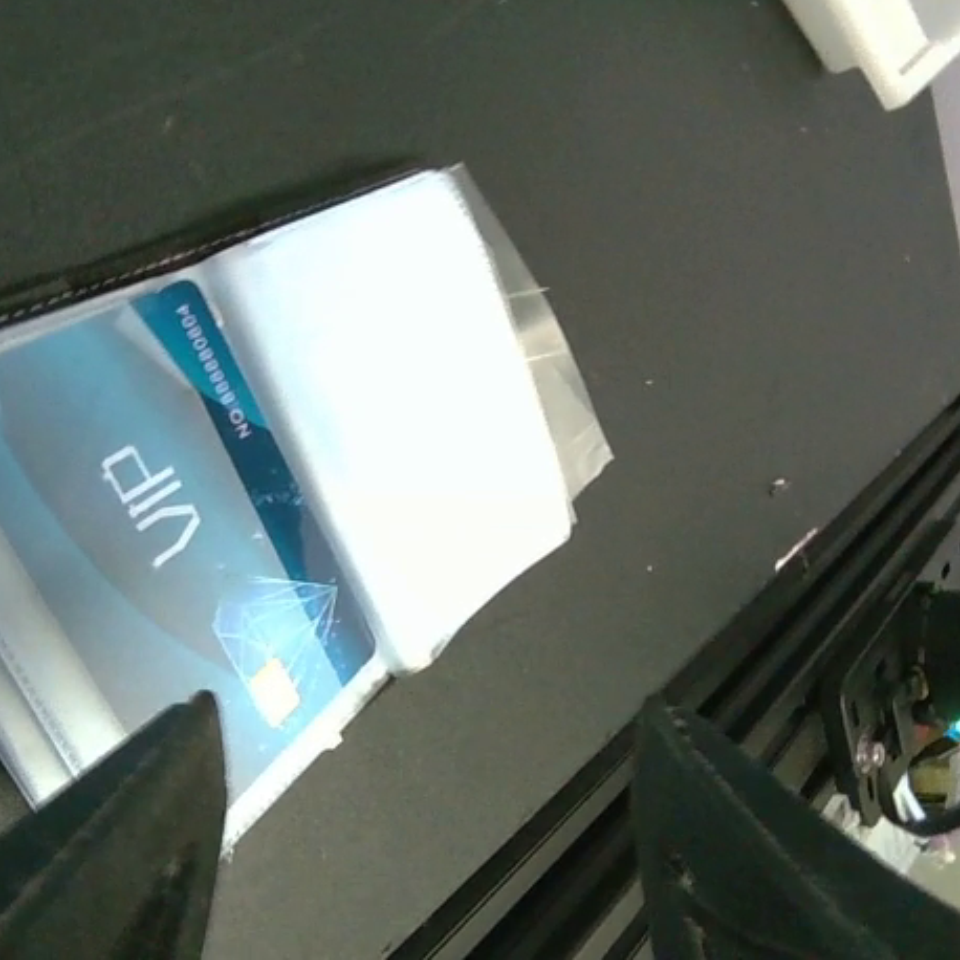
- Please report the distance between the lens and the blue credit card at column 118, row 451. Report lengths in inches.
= 5.4
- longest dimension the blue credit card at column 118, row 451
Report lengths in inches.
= 3.3
